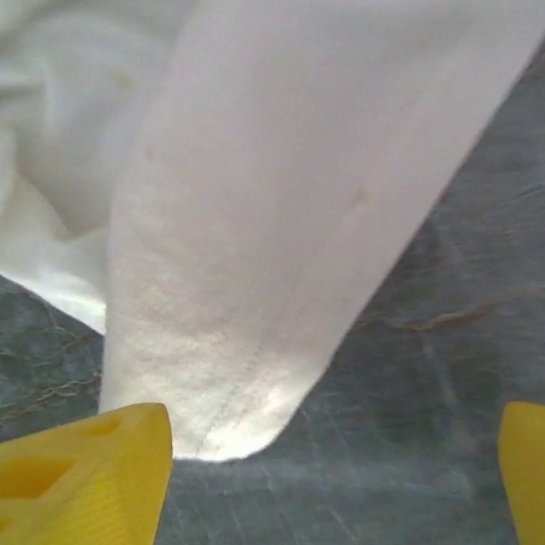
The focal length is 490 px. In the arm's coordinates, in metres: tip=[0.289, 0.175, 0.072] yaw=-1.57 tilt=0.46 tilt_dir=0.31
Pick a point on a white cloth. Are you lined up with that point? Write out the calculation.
White cloth: at (286, 114)
Spot straight below the gripper: (363, 353)
Gap right in the image: about -0.023 m
Gap up in the image: about 0.074 m
Image right, in the arm's axes = (cos(yaw), sin(yaw)) = (cos(-1.57), sin(-1.57)) = (0.001, -1.000)
Image up, in the arm's axes = (-sin(yaw), cos(yaw)) = (1.000, 0.001)
Move = gap right * image right + gap up * image up = -0.023 * (0.001, -1.000) + 0.074 * (1.000, 0.001) = (0.074, 0.023) m
Goal = tip + move = (0.289, 0.175) + (0.074, 0.023) = (0.363, 0.198) m
Length of the move = sqrt(0.074^2 + 0.023^2) = 0.077 m
Lined up (within 0.02 m)? 0.077 >= 0.02, so no
